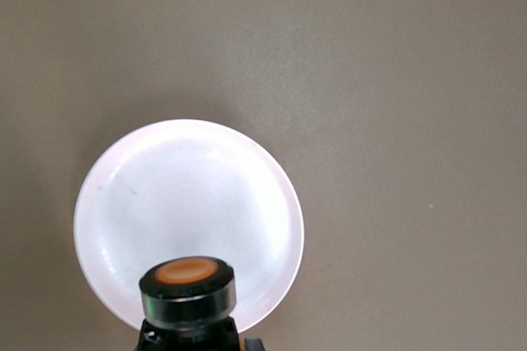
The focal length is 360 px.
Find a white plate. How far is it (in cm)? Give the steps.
Location: (181, 188)
Opposite edges: (74, 221), (302, 227)
Size in pixels = √((302 − 74)² + (227 − 221)²) = 228 px
Real size ≈ 18.2 cm
Distance from the camera = focal length × real size ÷ size in pixels = 360 × 18.2 ÷ 228 = 28.7 cm
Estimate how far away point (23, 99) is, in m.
0.286
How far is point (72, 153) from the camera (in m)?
0.294
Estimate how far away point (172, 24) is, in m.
0.270
